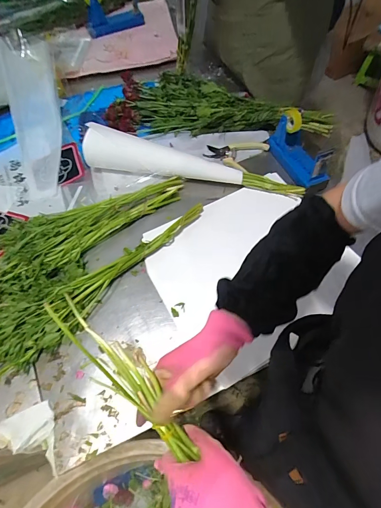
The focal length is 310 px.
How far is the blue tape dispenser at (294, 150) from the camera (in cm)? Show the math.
Edges: (273, 132), (327, 181)
Real size: about 18.3 cm
Size in pixels = sqrt((327 - 273)^2 + (181 - 132)^2) = 73 px
Depth = focal length * real size / size in pixels = 310 * 18.3 / 73 = 77.7 cm
